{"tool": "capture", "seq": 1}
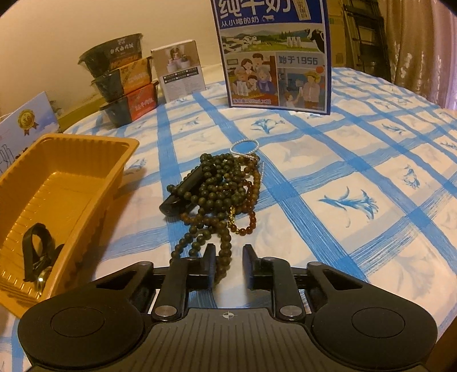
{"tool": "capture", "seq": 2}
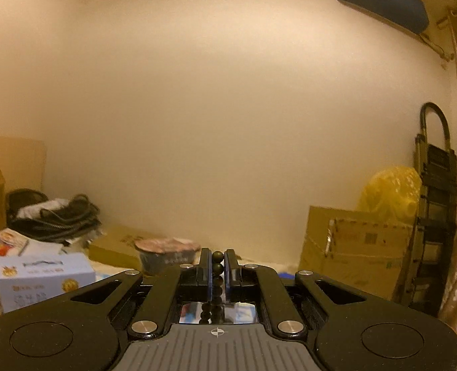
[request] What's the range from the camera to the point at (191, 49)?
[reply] 128.9 centimetres.
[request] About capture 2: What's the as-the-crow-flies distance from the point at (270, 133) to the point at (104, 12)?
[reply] 140.7 centimetres.
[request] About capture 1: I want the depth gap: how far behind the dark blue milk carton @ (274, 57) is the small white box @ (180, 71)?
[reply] 21.5 centimetres.
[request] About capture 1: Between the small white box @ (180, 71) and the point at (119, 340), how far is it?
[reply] 67.9 centimetres.
